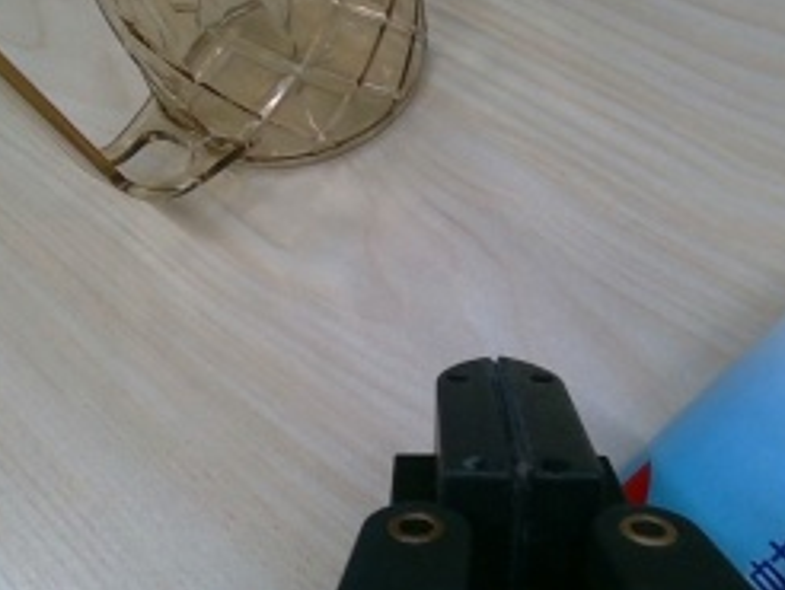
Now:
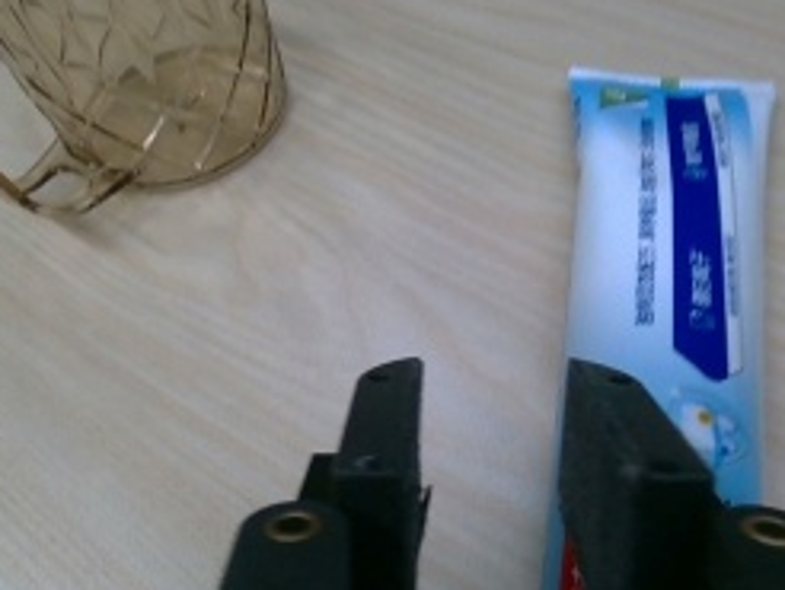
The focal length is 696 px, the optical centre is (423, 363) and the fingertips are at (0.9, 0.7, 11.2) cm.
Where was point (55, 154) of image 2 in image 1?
[148, 116]
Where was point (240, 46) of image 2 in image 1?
out of view
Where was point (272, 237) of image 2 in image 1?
[414, 234]
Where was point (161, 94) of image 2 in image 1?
[288, 47]
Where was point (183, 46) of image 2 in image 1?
out of view
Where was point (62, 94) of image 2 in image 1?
[165, 43]
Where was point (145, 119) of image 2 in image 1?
[265, 78]
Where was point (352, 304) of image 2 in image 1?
[522, 330]
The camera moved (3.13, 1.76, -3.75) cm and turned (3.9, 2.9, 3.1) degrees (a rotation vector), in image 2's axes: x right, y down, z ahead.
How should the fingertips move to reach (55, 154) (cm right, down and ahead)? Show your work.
Same point in image 1: (148, 116)
Lens distortion: small
With the camera's turn undone = (148, 116) rotated by (-3.9, -2.9, -3.1) degrees = (101, 179)
Shift in x = 101 - 55 = 46 px
Pixels from centre = 101 - 423 = -322 px
Depth = (focal length × move right - pixels from centre × move ahead) / shift = (696 × 3.13 - (-322) × (-3.75)) / 46 = (2178.48 - 1207.5) / 46 = 970.98 / 46 = 21.1 cm
Right of the camera = (x - centre x) × depth / focal length = (55 - 423) × 21.1 / 696 = -11.2 cm
Down from the camera = (y - centre y) × depth / focal length = (154 - 363) × 21.1 / 696 = -6.3 cm
Offset = (right, down, depth) - fingertips = (-11.2, -6.3, 21.1) - (0.9, 0.7, 11.2) = (-12.1, -7.0, 9.9) cm
Between the fingers? no
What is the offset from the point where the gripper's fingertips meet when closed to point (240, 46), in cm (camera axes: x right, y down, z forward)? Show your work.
Same point in image 1: out of view, so can't triangulate
Estimated depth ≈ 19.0 cm
Right of the camera = (x - centre x) × depth / focal length = (240 - 423) × 19.0 / 696 = -5.0 cm
Down from the camera = (y - centre y) × depth / focal length = (46 - 363) × 19.0 / 696 = -8.7 cm
Offset = (right, down, depth) - fingertips = (-5.0, -8.7, 19.0) - (0.9, 0.7, 11.2) = (-5.9, -9.4, 7.8) cm
Between the fingers? no
